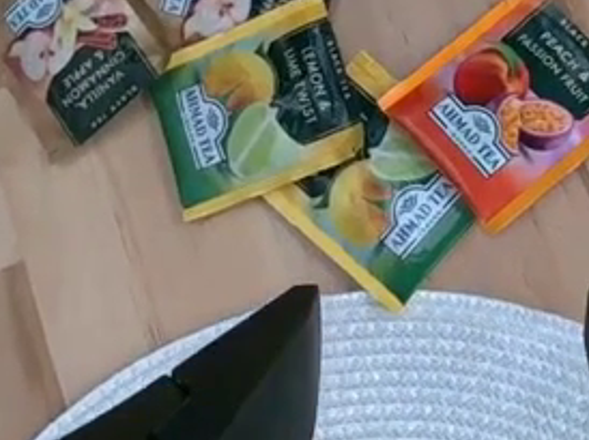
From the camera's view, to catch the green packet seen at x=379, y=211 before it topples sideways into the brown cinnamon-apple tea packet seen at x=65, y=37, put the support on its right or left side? left
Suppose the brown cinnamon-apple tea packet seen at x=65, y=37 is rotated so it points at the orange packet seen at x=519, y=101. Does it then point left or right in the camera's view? right
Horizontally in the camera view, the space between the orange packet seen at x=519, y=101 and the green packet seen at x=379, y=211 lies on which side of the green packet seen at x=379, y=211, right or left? right
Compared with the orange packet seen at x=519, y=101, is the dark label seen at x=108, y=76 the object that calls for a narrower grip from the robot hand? yes
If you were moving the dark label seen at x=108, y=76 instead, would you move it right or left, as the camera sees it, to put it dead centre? right
